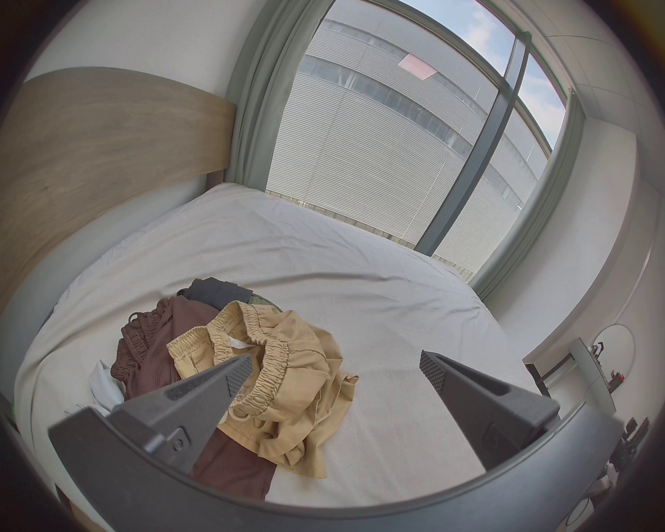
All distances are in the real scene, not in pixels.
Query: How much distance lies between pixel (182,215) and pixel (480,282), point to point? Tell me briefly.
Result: The distance is about 223.8 cm.
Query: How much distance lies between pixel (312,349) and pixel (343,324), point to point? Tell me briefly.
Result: The distance is about 25.1 cm.
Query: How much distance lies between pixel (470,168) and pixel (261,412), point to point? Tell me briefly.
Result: The distance is about 170.0 cm.
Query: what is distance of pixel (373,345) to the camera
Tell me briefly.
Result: Close to 44.9 cm.
